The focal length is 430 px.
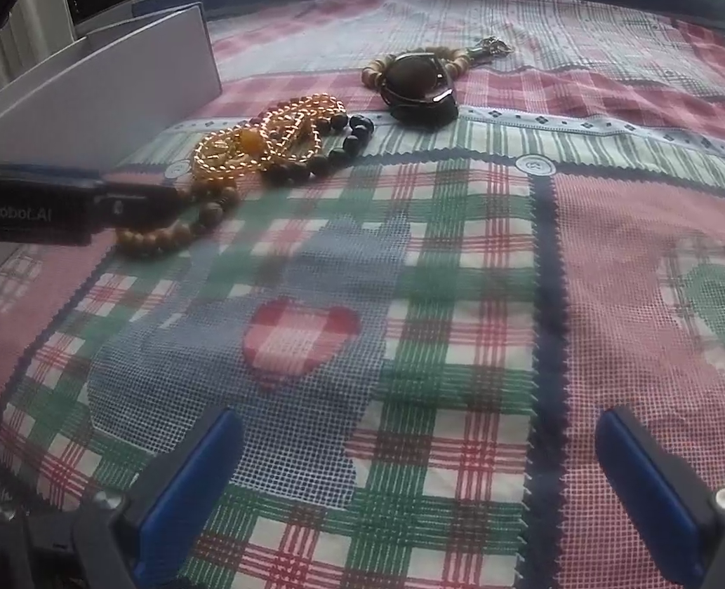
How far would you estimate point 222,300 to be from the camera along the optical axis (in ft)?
0.63

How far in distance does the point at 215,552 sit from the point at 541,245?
0.18m

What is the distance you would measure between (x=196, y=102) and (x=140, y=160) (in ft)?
0.32

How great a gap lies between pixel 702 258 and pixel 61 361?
1.056 feet

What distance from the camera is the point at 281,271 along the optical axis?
7.85 inches

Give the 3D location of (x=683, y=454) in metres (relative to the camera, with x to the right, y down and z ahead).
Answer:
(0.107, 0.057, 0.110)

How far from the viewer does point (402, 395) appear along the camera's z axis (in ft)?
0.49

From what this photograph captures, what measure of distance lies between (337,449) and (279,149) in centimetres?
18.7

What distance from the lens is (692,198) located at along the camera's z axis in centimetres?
19.1

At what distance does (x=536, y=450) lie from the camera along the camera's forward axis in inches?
5.01

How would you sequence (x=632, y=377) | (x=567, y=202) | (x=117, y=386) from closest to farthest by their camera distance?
(x=632, y=377) → (x=117, y=386) → (x=567, y=202)

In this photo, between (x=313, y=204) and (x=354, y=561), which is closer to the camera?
(x=354, y=561)

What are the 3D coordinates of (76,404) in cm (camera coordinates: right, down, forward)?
(-12.9, 4.9, 15.7)

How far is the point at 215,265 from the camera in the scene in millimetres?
211

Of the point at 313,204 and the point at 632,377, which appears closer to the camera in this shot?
the point at 632,377

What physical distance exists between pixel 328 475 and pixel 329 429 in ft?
0.06

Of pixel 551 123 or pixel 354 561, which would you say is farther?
pixel 551 123

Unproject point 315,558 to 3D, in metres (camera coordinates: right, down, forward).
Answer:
(-0.017, 0.081, 0.114)

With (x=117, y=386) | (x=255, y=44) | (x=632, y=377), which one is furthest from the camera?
(x=255, y=44)

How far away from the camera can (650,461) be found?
0.236ft

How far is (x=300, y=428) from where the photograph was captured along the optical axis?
5.77 inches

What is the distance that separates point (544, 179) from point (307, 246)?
13.2 cm

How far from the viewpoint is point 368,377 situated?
154 millimetres
